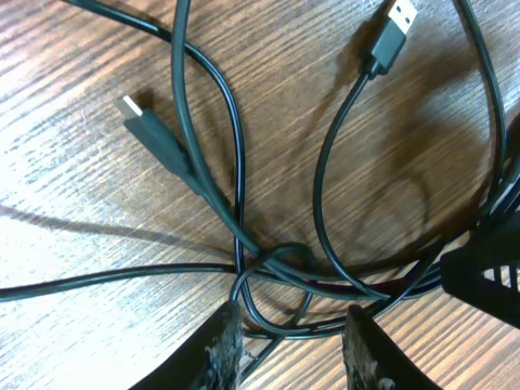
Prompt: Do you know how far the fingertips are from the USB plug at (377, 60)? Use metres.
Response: 0.097 m

